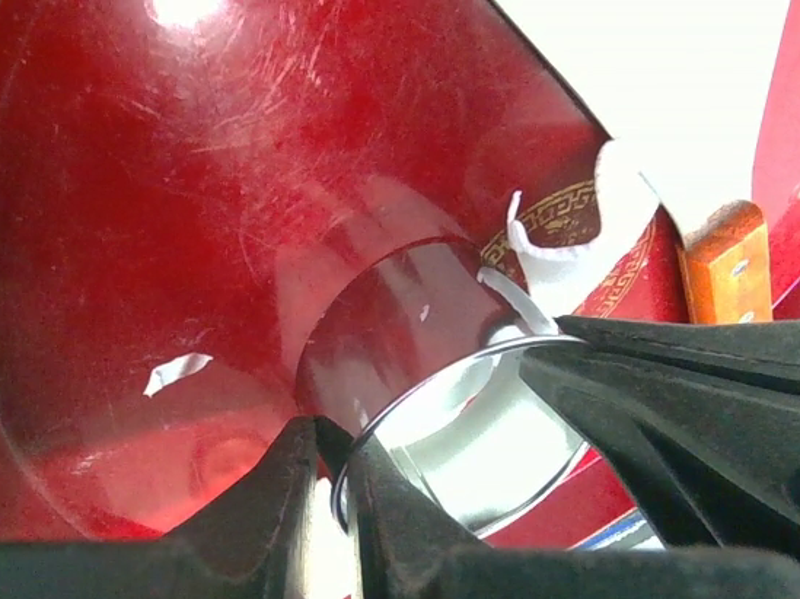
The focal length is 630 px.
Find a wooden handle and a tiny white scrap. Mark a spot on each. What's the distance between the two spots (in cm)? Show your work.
Wooden handle: pixel (723, 261), depth: about 17.8 cm
Tiny white scrap: pixel (191, 363), depth: about 13.6 cm
Offset across the image: about 14.4 cm
Depth offset = 17.8 - 13.6 = 4.2 cm
Distance = sqrt(offset across the image^2 + depth offset^2) = sqrt(14.4^2 + 4.2^2) = 15.0 cm
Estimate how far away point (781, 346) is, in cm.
10.0
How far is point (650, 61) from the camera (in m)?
0.129
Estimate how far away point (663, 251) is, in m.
0.186
